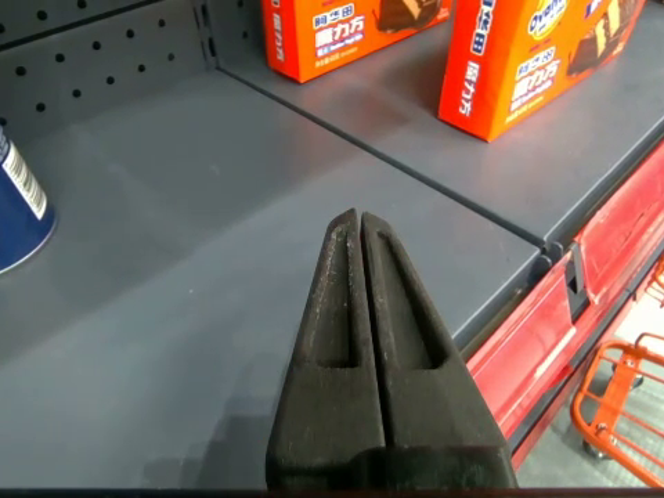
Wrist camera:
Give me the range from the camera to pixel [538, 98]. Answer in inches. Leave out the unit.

11.7

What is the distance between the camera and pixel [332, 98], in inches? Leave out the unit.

12.8

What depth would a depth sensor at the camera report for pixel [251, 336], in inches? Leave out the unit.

7.6

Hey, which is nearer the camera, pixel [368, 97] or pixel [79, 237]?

pixel [79, 237]

